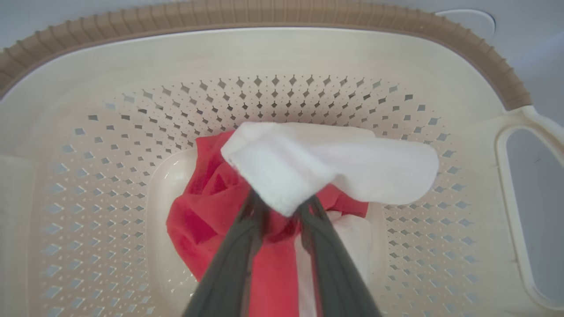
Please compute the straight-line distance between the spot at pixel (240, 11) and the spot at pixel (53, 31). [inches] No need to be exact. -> Around 4 inches, point to point.
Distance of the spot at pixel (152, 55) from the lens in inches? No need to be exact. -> That's 5 inches.
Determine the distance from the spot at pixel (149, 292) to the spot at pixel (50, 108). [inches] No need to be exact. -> That's roughly 7 inches.
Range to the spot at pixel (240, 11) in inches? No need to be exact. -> Its depth is about 5 inches.
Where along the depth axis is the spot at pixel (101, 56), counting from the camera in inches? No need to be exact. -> 5 inches from the camera.
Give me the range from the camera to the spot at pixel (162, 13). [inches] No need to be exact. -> I'd estimate 5 inches.
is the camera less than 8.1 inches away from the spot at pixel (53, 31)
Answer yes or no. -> Yes
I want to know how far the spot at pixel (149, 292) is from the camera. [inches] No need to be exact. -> Approximately 8 inches.
